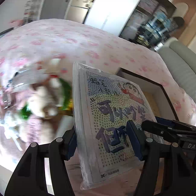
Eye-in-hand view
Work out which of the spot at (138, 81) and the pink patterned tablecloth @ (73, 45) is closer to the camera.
the spot at (138, 81)
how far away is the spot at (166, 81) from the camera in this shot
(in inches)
about 22.1 in
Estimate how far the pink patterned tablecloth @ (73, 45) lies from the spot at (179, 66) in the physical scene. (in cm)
about 110.3 cm
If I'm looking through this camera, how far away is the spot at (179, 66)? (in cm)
about 71.6 cm
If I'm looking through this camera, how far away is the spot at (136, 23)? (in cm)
about 128.5 cm
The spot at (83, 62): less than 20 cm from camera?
no
